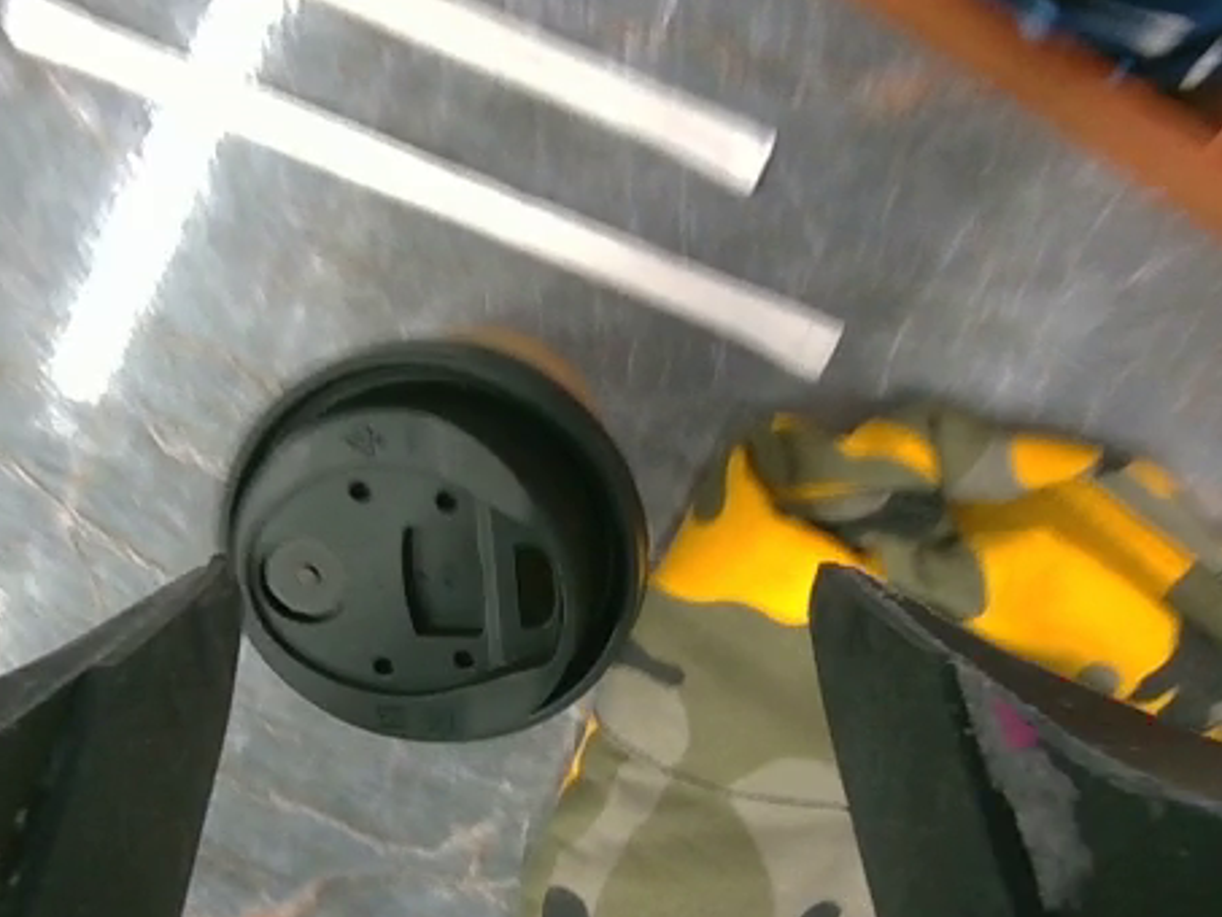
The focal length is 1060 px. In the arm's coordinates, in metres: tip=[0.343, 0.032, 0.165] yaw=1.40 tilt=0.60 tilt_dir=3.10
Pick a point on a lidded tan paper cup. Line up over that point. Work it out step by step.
Lidded tan paper cup: at (438, 581)
Where the gripper would land: (546, 495)
Gap right in the picture ≈ -0.022 m
Gap up in the picture ≈ -0.021 m
Picture right, in the arm's axes = (cos(yaw), sin(yaw)) = (cos(1.40), sin(1.40)) = (0.170, 0.985)
Picture up, in the arm's axes = (-sin(yaw), cos(yaw)) = (-0.985, 0.170)
Move = gap right * picture right + gap up * picture up = -0.022 * (0.170, 0.985) + (-0.021) * (-0.985, 0.170) = (0.017, -0.025) m
Target = tip + move = (0.343, 0.032) + (0.017, -0.025) = (0.360, 0.007) m
Length of the move = sqrt(0.017^2 + (-0.025)^2) = 0.030 m
Already lined up (within 0.02 m)? 0.030 >= 0.02, so no
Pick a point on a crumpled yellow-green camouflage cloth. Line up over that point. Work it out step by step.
Crumpled yellow-green camouflage cloth: at (762, 850)
Where the gripper would land: (546, 495)
Gap right in the picture ≈ 0.055 m
Gap up in the picture ≈ -0.133 m
Picture right, in the arm's axes = (cos(yaw), sin(yaw)) = (cos(1.40), sin(1.40)) = (0.170, 0.985)
Picture up, in the arm's axes = (-sin(yaw), cos(yaw)) = (-0.985, 0.170)
Move = gap right * picture right + gap up * picture up = 0.055 * (0.170, 0.985) + (-0.133) * (-0.985, 0.170) = (0.140, 0.032) m
Target = tip + move = (0.343, 0.032) + (0.140, 0.032) = (0.483, 0.064) m
Length of the move = sqrt(0.140^2 + 0.032^2) = 0.144 m
Already lined up (within 0.02 m)? 0.144 >= 0.02, so no
